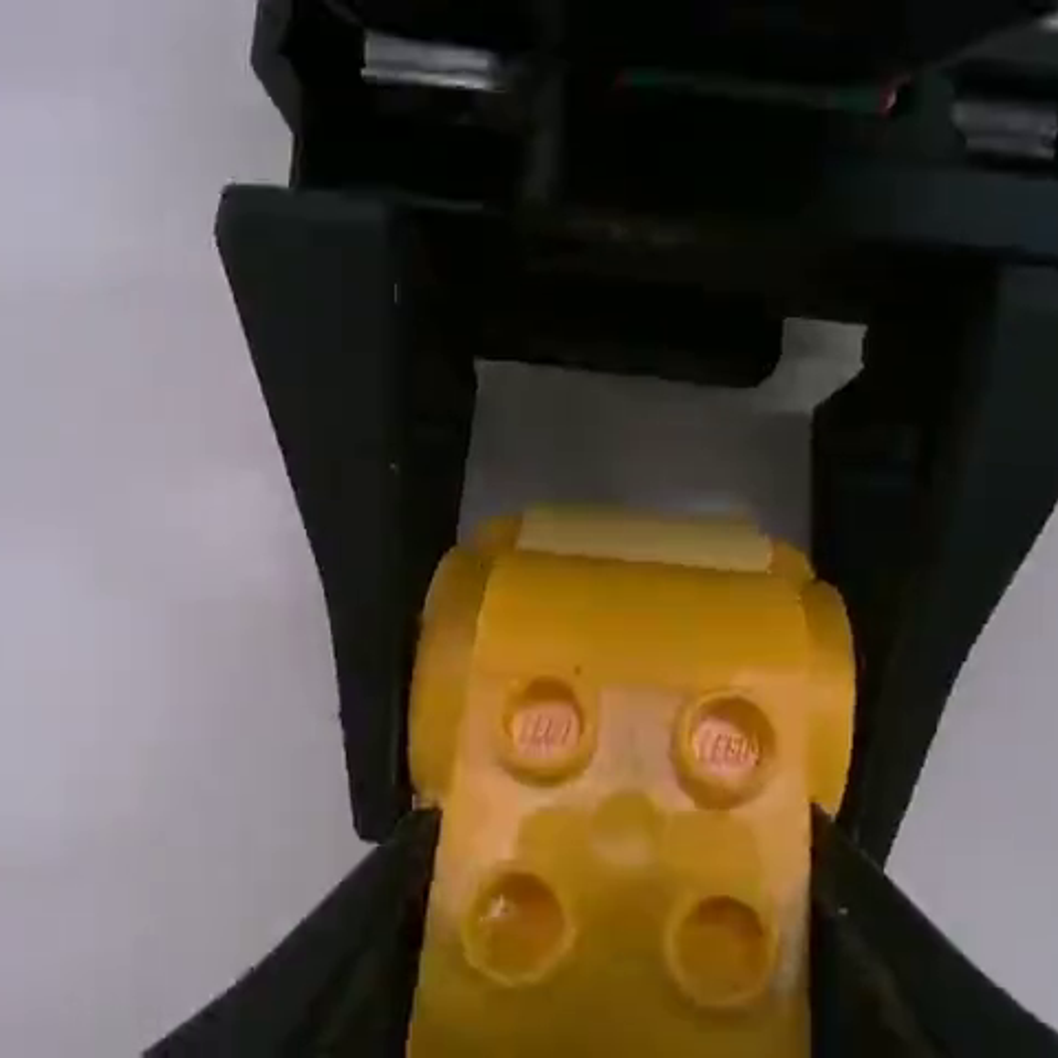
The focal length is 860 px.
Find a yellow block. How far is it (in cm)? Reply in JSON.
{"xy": [635, 704], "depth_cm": 7.9}
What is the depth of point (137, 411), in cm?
15.6
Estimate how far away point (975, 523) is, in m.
0.10
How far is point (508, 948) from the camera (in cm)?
7.4
